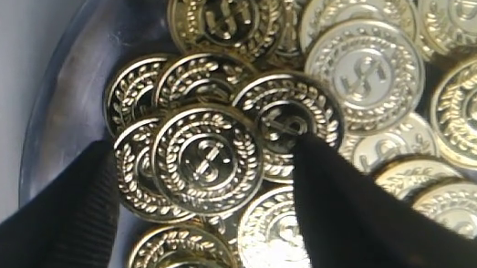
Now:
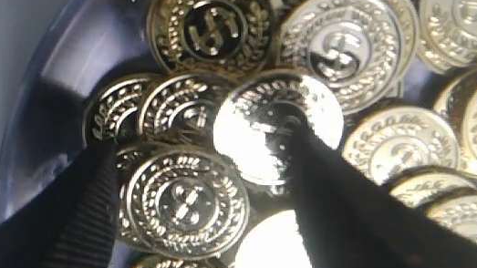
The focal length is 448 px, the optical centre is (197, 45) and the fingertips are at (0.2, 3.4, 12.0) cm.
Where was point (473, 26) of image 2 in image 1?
[467, 24]
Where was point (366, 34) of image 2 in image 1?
[368, 29]
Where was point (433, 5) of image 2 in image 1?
[430, 2]
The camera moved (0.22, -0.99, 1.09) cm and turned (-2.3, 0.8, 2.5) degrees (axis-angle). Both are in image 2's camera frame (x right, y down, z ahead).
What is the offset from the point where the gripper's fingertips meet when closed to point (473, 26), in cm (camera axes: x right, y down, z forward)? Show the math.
In image 1: (467, 24)
Lens distortion: small
Corrected for the turn = (467, 24) rotated by (2.3, -0.8, -2.5) degrees = (458, -5)
Disparity in y = -5 − 26 = -31 px
Pixels from centre = -5 − 45 = -50 px
Depth = (focal length × move down − pixels from centre × move ahead) / disparity = (448 × (-0.99) − (-50) × 1.09) / (-31) = (-443.52 − (-54.5)) / (-31) = -389.02 / (-31) = 12.5 cm
Right of the camera = (x − centre x) × depth / focal length = (473 − 197) × 12.5 / 448 = 7.7 cm
Down from the camera = (y − centre y) × depth / focal length = (26 − 45) × 12.5 / 448 = -0.5 cm
From the fingertips = (right, down, depth) − fingertips = (7.7, -0.5, 12.5) − (0.2, 3.4, 12.0) = (7.5, -3.9, 0.5) cm
Between the fingers? no
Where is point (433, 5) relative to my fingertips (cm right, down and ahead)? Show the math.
In image 1: (430, 2)
Lens distortion: small
Corrected for the turn = (430, 2) rotated by (2.3, -0.8, -2.5) degrees = (421, -26)
Disparity in y = -26 − 5 = -31 px
Pixels from centre = -26 − 45 = -71 px
Depth = (focal length × move down − pixels from centre × move ahead) / disparity = (448 × (-0.99) − (-71) × 1.09) / (-31) = (-443.52 − (-77.39)) / (-31) = -366.13 / (-31) = 11.8 cm
Right of the camera = (x − centre x) × depth / focal length = (433 − 197) × 11.8 / 448 = 6.2 cm
Down from the camera = (y − centre y) × depth / focal length = (5 − 45) × 11.8 / 448 = -1.1 cm
From the fingertips = (right, down, depth) − fingertips = (6.2, -1.1, 11.8) − (0.2, 3.4, 12.0) = (6.0, -4.5, -0.2) cm
Between the fingers? no
